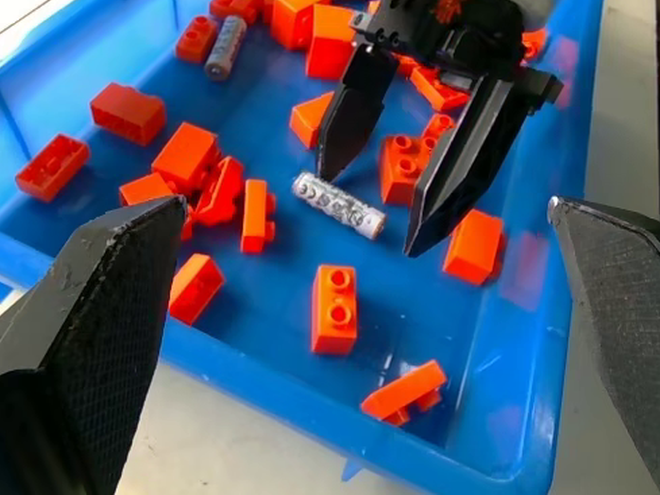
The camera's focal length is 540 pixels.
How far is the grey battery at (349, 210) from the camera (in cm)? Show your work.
True size ≈ 4.4 cm
Endpoints: (296, 180), (380, 228)
Size in the image = √((380 − 296)² + (228 − 180)²) = 97 px
Distance = focal length × true size / size in the image = 540 × 4.4 / 97 = 24.5 cm
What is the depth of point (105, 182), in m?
0.243
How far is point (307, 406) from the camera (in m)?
0.144
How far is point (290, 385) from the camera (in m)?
0.147
